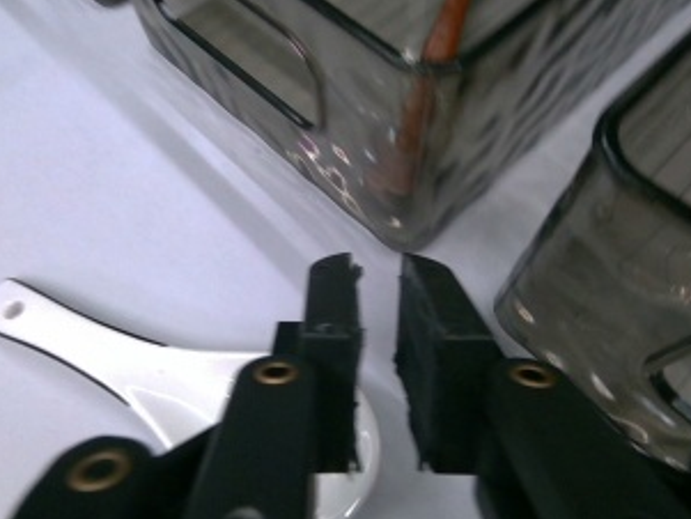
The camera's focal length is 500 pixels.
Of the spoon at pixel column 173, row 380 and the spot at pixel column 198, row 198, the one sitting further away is the spot at pixel column 198, row 198.
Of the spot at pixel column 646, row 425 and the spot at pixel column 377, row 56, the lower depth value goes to the spot at pixel column 377, row 56.
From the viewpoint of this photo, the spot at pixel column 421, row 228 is 146 mm away.
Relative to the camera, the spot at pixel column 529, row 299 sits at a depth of 124 mm.
